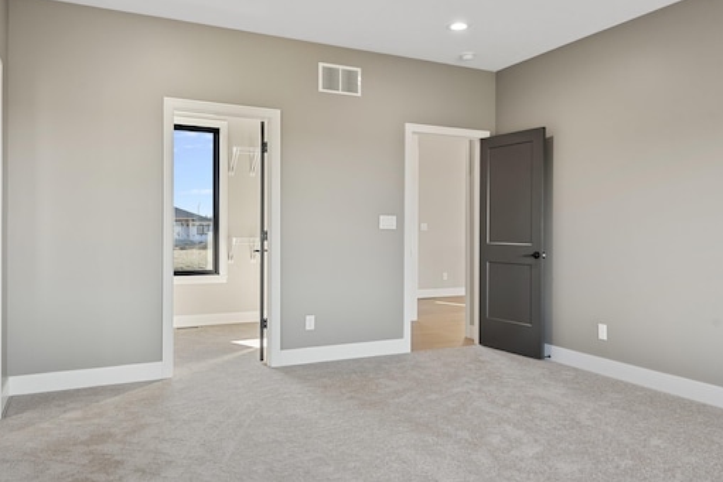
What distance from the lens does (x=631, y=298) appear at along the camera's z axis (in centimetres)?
429

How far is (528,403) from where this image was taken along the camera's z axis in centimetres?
371

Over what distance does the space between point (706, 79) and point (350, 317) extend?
3279 millimetres

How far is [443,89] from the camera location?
17.9ft

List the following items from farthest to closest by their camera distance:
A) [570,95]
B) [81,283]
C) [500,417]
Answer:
[570,95] > [81,283] > [500,417]

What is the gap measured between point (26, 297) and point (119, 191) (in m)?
0.96

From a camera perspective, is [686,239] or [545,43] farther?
[545,43]

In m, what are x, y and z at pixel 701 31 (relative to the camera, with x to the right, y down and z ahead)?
(2.32, -1.43, 3.80)

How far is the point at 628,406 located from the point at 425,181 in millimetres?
6308

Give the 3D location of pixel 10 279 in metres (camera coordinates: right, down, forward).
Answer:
(-2.41, 0.26, 3.93)

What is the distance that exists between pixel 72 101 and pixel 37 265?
119 centimetres

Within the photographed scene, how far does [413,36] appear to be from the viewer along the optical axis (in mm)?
4671

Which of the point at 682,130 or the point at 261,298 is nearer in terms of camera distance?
the point at 682,130

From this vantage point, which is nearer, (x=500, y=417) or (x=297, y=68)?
(x=500, y=417)

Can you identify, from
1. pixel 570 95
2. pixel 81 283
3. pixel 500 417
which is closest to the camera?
pixel 500 417

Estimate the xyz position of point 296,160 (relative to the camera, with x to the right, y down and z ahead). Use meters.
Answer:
(-0.55, -0.69, 4.82)

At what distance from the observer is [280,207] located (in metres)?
4.75

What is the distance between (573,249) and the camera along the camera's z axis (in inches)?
190

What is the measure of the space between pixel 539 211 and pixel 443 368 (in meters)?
1.63

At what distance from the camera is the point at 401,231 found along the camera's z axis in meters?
5.27

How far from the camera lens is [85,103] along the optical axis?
4.11 meters

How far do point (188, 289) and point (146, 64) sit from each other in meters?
3.03

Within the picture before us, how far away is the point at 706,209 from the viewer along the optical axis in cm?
375
